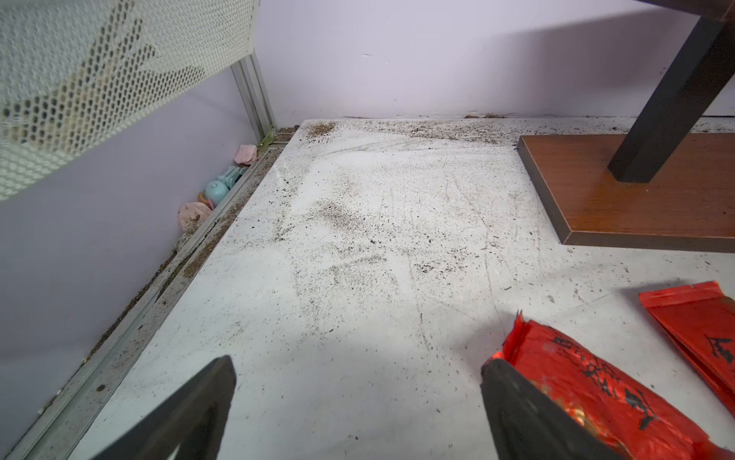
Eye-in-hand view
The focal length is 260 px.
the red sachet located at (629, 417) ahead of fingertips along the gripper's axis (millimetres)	10
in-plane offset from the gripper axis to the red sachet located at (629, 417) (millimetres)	right by 130, down by 45
